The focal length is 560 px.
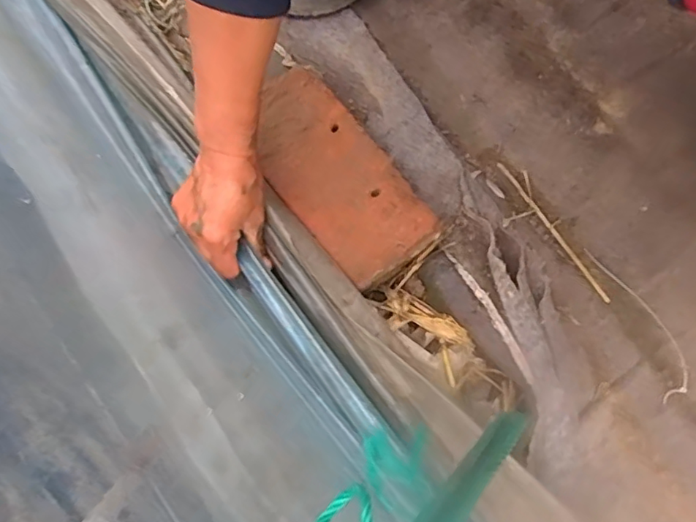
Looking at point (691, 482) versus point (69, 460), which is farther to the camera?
point (69, 460)

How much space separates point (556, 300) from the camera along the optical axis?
0.552 metres

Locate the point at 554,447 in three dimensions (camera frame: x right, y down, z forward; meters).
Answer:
(0.171, 0.154, 0.459)

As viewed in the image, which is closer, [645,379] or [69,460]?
[645,379]

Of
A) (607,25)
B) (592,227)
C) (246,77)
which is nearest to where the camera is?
(246,77)

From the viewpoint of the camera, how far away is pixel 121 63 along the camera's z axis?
1.853 ft

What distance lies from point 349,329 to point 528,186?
259mm

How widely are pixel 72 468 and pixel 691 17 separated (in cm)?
92.0

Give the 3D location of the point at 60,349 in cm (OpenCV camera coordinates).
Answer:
(-37.6, 11.6, 73.8)

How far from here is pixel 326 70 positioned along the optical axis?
62.5 cm

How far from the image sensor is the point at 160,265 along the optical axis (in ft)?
1.573

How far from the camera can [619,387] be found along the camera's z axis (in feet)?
1.761

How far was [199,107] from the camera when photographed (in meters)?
0.449

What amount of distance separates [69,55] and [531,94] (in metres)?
0.498

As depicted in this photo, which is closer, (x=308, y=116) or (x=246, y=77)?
(x=246, y=77)

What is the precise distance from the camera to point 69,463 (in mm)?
703

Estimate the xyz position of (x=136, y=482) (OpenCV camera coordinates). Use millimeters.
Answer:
(-141, 148, 375)

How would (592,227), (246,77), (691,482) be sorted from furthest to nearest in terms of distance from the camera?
1. (592,227)
2. (691,482)
3. (246,77)

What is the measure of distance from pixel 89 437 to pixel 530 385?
547 mm

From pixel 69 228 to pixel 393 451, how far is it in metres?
0.300

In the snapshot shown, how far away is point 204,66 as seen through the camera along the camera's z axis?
42.7cm

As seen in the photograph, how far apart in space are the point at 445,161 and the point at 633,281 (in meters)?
0.228

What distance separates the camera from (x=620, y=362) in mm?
537
